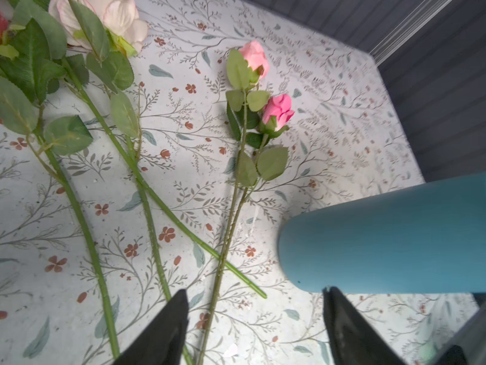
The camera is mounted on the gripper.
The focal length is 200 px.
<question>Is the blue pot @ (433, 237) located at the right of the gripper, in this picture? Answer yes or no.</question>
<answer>Yes.</answer>
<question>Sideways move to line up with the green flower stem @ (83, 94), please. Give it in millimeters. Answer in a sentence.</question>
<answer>Seen from the wrist camera, the green flower stem @ (83, 94) is offset from the fingertips by 188 mm left.</answer>
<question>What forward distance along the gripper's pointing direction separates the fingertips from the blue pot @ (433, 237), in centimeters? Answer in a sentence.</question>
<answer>In the gripper's forward direction, the gap from the tips to the blue pot @ (433, 237) measures 4.6 cm.</answer>
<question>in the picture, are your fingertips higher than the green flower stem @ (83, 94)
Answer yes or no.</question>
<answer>No.</answer>
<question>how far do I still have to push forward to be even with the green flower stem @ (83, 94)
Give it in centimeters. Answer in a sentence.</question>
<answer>Counting only the direction the gripper points, the green flower stem @ (83, 94) is ahead of the jaw tips by 18.3 cm.</answer>
